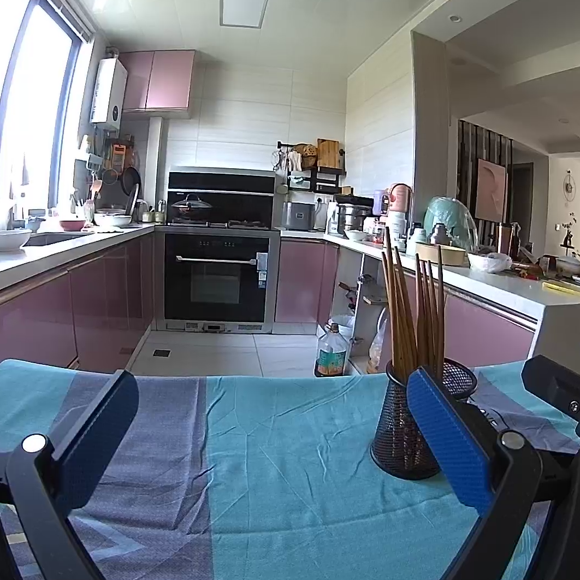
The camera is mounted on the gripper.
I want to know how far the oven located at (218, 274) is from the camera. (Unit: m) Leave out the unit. 2.4
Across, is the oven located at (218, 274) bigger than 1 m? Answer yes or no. no
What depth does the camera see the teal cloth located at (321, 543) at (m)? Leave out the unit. 0.2
